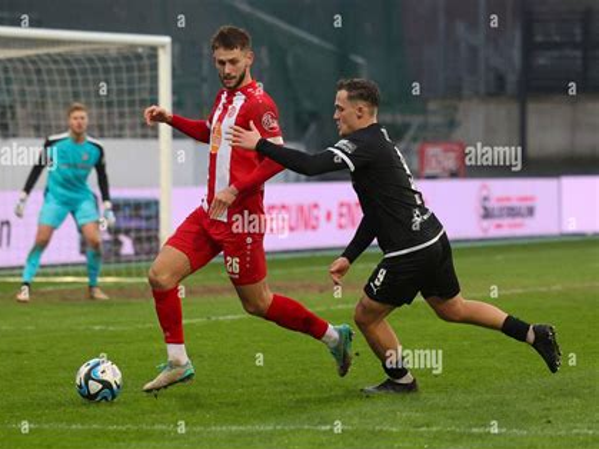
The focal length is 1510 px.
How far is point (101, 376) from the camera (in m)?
9.812
